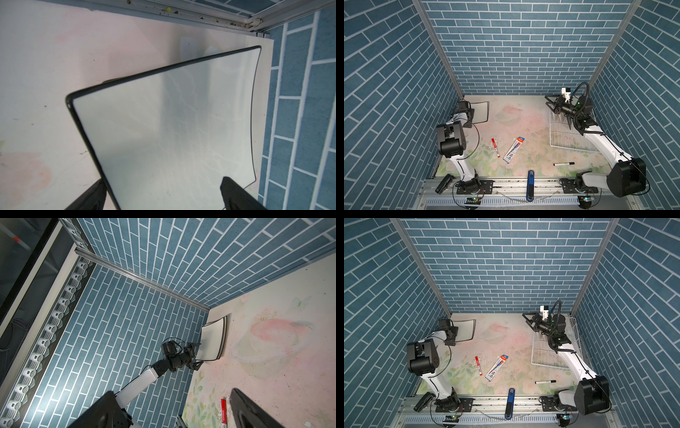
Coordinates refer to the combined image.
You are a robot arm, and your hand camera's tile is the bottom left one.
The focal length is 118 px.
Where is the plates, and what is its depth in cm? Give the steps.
Position in the image: (211, 342)
Edge pixels: (208, 360), (216, 320)
Size in pixels = sqrt((216 - 208)^2 + (360 - 320)^2) = 41 px
Real size: about 22.8 cm
Depth = focal length * real size / size in pixels = 118 * 22.8 / 41 = 65.6 cm
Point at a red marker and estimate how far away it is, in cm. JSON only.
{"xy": [224, 411], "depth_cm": 45.8}
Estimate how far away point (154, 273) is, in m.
0.73
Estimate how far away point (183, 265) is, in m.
0.58
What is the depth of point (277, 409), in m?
0.31
